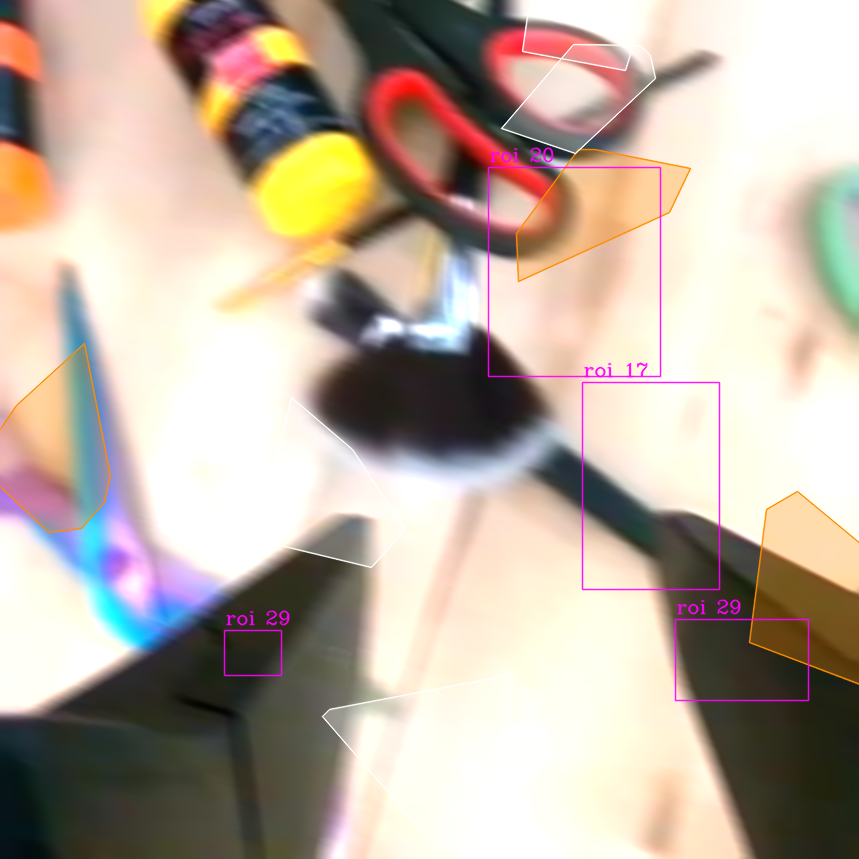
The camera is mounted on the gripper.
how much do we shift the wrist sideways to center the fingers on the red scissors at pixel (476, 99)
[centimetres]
My estimate is 0.7 centimeters left.
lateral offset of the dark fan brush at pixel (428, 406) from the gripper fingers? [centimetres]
It's 2.0 centimeters left.
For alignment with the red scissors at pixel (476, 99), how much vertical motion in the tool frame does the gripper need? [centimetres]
You need 6.4 centimeters up.
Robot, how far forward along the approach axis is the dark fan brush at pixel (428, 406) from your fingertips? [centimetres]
Looks like 10.7 centimeters.
